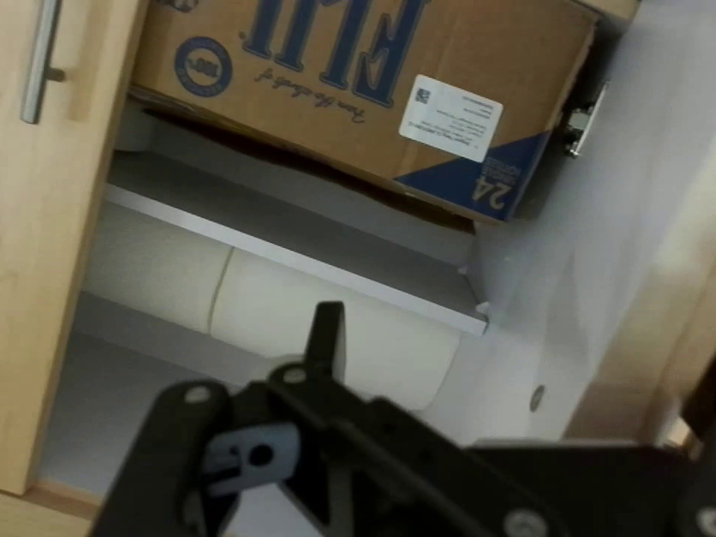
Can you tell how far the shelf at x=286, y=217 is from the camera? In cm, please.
around 67 centimetres

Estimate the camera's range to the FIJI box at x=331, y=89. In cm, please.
around 48 centimetres

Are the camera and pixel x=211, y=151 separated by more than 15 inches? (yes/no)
yes

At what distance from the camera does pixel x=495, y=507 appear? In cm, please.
around 7 centimetres

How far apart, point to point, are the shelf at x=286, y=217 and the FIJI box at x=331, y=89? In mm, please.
around 220 millimetres

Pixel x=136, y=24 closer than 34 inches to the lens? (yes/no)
yes

